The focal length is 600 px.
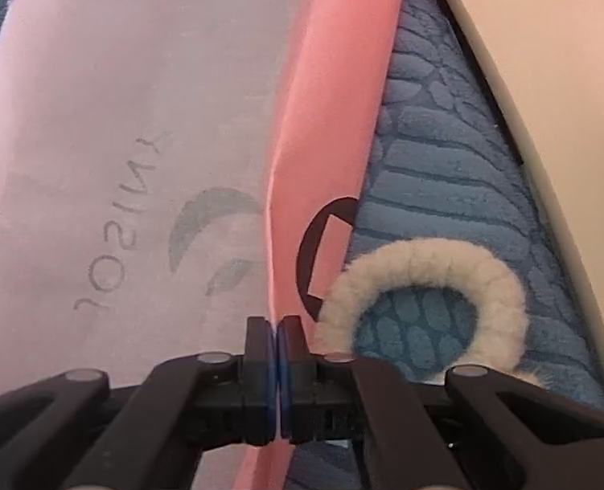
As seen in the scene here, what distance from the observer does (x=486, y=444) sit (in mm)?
75

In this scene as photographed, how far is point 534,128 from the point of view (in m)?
0.191

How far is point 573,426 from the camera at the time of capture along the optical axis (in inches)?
2.93

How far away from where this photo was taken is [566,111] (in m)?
0.187
